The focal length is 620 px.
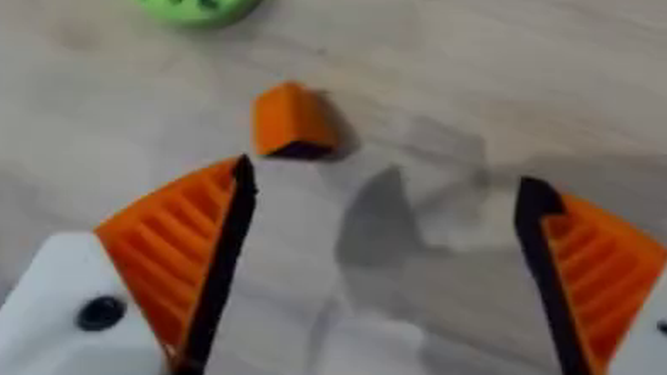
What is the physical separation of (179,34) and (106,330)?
26.9 cm

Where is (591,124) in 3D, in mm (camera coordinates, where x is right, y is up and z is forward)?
(140, 34, 326)

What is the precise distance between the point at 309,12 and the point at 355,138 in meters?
0.079

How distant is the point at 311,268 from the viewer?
36.3cm

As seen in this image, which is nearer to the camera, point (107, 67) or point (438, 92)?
point (438, 92)

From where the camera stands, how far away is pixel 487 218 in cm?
33.9

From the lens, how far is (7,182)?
0.407 meters

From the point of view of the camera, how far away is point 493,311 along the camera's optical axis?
340 millimetres

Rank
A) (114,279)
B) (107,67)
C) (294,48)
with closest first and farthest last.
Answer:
(114,279)
(294,48)
(107,67)

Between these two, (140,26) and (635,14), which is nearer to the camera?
(635,14)

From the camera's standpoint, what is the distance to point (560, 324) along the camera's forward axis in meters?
0.172

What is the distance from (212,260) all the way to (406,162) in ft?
0.635

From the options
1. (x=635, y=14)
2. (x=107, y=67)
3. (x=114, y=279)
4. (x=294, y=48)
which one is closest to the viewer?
(x=114, y=279)

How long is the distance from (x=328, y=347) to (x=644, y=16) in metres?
0.253

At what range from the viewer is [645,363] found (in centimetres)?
14.5

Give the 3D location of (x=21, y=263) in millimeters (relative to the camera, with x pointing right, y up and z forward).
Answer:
(-193, -47, 405)

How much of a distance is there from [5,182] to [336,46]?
8.94 inches

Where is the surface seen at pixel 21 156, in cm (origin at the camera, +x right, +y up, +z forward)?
(-19.5, 2.0, 40.5)

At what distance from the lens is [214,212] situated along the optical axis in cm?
18.3

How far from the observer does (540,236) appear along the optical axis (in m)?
0.188

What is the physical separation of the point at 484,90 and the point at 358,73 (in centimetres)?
7.2

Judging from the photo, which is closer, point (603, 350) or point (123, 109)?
point (603, 350)

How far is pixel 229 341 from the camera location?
14.75 inches
